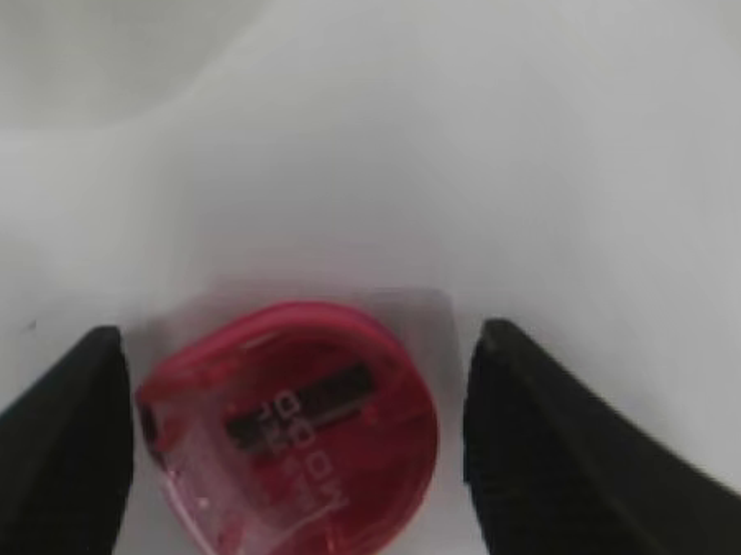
Relative move from jaws to the red pencil sharpener at x=286, y=442 (centimeters)? Format: JSON Positive means right and up and forward.
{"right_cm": -0.1, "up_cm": -0.8, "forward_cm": -1.2}
